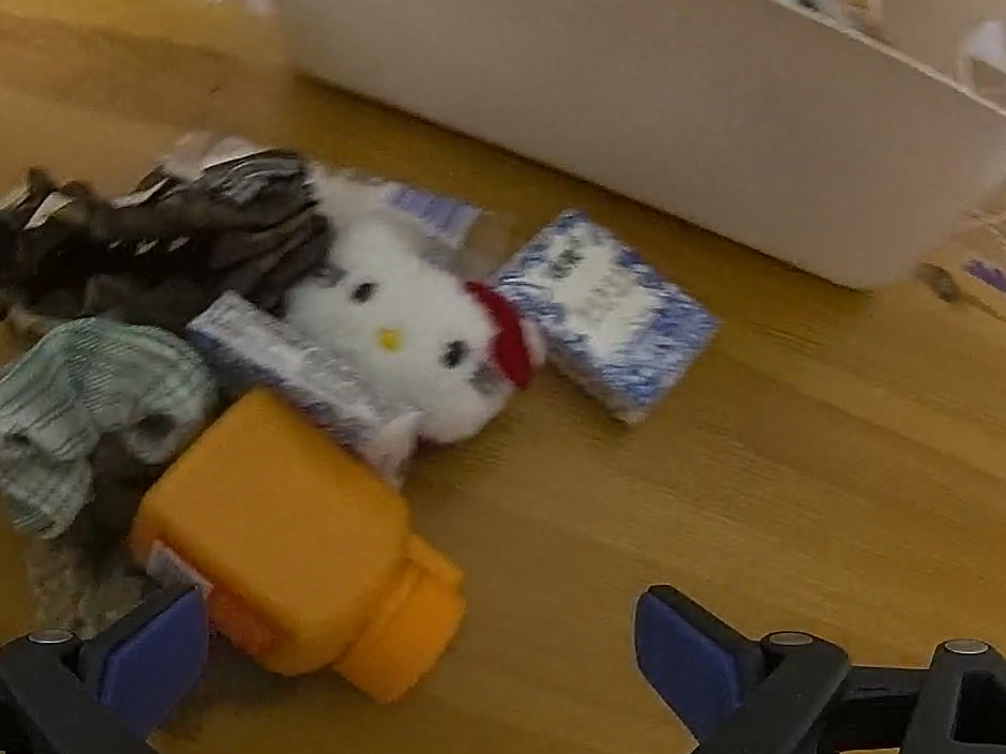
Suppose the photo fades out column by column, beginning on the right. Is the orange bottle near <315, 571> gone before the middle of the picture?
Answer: no
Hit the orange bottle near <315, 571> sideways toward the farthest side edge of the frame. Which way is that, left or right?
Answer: right
